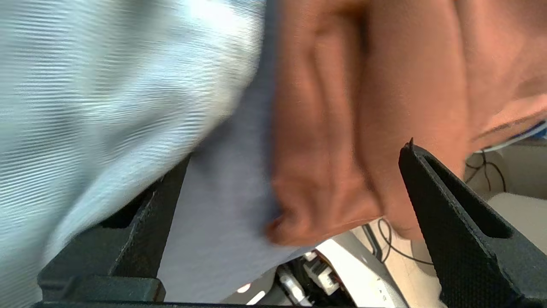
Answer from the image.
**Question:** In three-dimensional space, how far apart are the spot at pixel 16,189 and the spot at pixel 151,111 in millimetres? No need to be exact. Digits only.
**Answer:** 44

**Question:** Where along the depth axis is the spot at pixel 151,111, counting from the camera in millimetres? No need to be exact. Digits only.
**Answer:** 86

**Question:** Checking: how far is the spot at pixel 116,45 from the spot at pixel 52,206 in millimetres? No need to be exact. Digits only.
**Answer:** 52

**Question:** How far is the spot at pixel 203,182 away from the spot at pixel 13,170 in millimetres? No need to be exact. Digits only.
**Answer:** 66

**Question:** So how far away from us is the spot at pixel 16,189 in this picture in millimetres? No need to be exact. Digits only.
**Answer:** 79

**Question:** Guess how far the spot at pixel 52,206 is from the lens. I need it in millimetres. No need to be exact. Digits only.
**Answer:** 83

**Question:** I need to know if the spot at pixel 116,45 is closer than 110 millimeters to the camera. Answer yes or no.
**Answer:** Yes

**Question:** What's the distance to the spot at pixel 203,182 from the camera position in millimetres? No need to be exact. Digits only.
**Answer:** 129

